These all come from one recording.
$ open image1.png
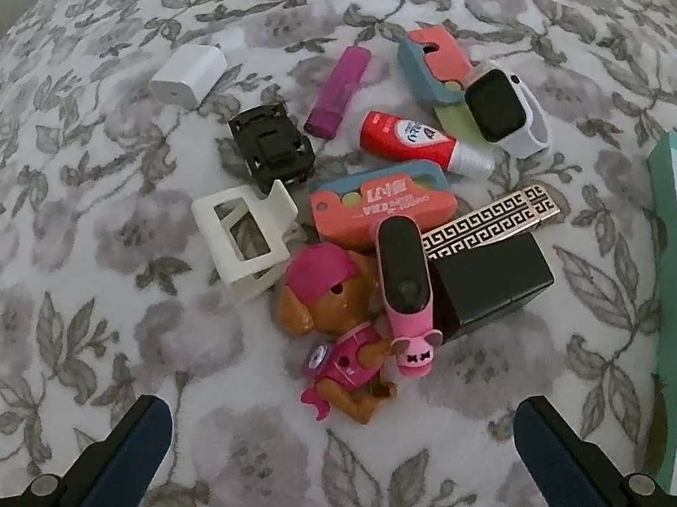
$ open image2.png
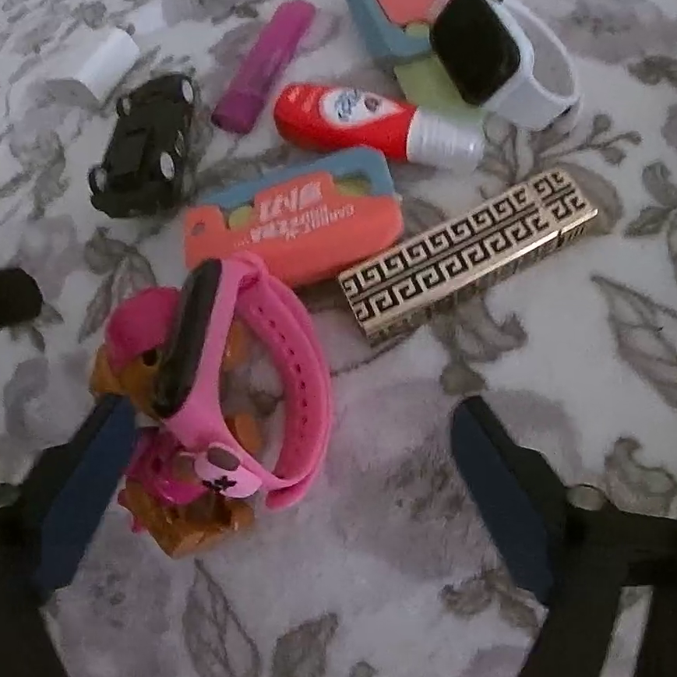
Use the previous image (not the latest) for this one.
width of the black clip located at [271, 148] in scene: 1.3 inches
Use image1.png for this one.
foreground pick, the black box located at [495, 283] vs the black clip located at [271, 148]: the black box
